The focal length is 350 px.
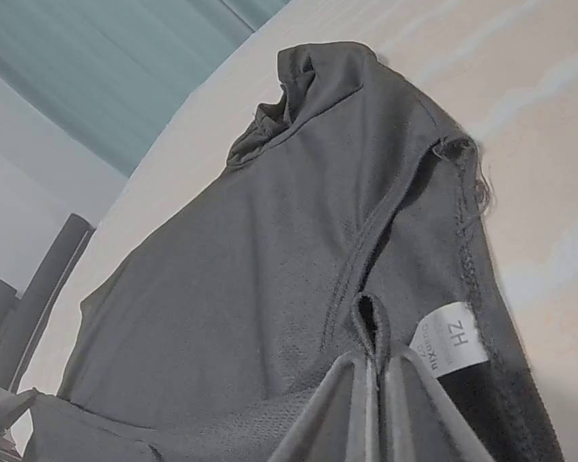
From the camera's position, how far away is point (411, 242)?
0.452 ft

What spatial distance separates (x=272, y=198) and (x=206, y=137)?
0.394 metres

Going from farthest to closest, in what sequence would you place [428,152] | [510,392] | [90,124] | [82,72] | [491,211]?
[90,124] > [82,72] > [428,152] > [491,211] > [510,392]

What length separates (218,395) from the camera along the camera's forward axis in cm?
17.7

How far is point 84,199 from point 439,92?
9.156 ft

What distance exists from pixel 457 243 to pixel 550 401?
0.062m

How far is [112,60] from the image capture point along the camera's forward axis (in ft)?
6.309

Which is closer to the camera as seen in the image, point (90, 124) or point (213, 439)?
point (213, 439)

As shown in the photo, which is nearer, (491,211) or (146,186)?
(491,211)

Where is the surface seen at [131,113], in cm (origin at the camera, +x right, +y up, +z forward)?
(-107.8, 73.6, 224.7)

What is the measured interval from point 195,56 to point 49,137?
1391mm

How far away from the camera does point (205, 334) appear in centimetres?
22.0

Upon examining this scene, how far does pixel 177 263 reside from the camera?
329mm

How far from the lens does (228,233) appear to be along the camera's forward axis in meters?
0.278

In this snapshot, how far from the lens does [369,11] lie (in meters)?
0.350

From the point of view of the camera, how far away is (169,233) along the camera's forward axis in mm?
406

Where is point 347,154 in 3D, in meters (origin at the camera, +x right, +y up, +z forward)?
(0.034, 0.045, 0.205)

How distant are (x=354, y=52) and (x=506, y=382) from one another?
0.256 meters

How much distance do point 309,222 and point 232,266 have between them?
0.237 feet

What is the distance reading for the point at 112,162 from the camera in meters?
2.692

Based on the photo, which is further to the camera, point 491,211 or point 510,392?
point 491,211

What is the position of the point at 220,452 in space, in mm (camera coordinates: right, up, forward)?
(-34, -101, 153)

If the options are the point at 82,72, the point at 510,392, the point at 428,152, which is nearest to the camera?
the point at 510,392
